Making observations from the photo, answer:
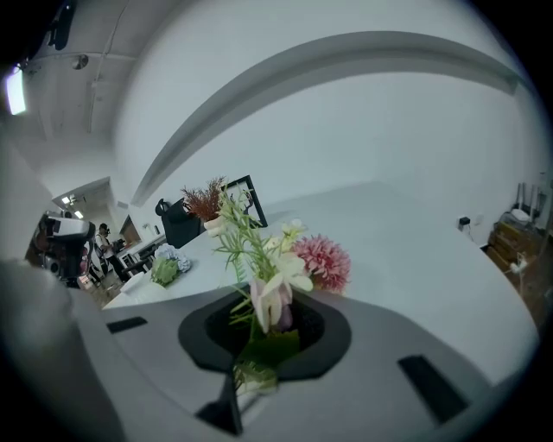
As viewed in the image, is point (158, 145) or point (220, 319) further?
point (158, 145)

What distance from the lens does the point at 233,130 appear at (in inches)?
28.31

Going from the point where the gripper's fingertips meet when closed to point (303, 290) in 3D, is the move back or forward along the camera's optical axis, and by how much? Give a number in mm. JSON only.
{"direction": "back", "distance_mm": 20}

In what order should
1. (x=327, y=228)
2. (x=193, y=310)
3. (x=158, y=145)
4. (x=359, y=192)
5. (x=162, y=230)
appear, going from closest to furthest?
1. (x=193, y=310)
2. (x=327, y=228)
3. (x=359, y=192)
4. (x=158, y=145)
5. (x=162, y=230)

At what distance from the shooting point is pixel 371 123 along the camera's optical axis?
0.453 m

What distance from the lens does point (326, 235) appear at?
0.308 metres

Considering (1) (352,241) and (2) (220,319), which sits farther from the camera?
(1) (352,241)

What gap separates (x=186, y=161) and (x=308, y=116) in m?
1.010

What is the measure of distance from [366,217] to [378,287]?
22.4cm

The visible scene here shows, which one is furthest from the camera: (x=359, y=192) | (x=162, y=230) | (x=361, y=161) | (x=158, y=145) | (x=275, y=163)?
(x=162, y=230)

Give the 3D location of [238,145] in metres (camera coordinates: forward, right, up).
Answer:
(0.750, -0.208, 0.471)

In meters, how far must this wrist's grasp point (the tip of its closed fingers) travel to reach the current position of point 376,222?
0.319

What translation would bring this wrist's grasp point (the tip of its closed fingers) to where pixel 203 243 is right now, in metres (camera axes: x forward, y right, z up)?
(0.453, -0.304, -0.059)

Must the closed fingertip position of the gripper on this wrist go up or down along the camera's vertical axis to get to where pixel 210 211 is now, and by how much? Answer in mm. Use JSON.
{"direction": "up", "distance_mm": 88}

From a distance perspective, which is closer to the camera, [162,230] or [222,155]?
[222,155]

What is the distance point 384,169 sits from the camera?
51.7 cm

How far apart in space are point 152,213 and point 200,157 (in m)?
1.554

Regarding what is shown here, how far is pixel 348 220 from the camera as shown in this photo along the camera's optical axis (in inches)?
13.08

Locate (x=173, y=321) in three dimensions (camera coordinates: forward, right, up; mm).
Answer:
(45, -47, -50)

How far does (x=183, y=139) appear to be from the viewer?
83.9cm

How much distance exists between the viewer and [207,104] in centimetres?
58.1

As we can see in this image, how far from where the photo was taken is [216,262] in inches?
14.38

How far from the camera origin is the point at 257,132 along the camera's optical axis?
0.677 m

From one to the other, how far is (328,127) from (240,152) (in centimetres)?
53.0

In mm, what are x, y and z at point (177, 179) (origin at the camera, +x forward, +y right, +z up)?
(1089, -910, 397)

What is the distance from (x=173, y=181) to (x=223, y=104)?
91.5 centimetres

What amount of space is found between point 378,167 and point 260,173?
2.145 feet
